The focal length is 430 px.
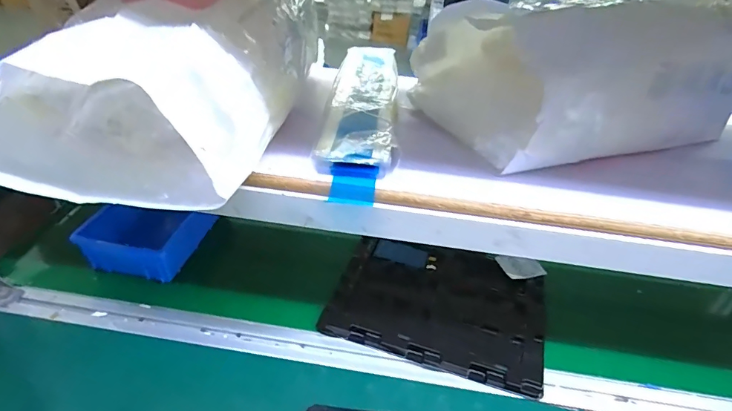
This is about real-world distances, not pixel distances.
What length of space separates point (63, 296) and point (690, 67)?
0.758 metres

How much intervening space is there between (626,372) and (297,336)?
412 millimetres

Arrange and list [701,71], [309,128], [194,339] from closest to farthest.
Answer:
[701,71] → [194,339] → [309,128]

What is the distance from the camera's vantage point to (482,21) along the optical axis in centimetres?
50.5

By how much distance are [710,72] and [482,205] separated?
0.277 m

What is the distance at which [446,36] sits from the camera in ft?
1.727

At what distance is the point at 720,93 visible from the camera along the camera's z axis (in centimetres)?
46.2

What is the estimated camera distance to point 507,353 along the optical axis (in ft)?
1.723

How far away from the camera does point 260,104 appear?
0.378 m

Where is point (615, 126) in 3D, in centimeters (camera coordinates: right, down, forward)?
(24.8, -7.9, 42.9)

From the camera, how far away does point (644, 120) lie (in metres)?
0.436

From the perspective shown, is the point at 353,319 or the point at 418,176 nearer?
the point at 418,176

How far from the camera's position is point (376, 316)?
1.840ft

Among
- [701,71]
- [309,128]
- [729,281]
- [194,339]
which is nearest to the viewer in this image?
[729,281]

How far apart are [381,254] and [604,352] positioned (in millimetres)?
322

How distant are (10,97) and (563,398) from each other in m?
0.599

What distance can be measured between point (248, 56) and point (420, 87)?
0.234 m

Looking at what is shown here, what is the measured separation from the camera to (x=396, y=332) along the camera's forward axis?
542 mm

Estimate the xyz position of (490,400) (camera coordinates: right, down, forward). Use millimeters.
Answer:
(139, 218, 481)

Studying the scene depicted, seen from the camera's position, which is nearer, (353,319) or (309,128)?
(353,319)

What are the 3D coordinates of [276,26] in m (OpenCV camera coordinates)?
(-0.087, -0.174, 0.419)

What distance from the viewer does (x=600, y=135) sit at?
430 mm

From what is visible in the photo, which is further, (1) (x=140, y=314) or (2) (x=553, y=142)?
(1) (x=140, y=314)
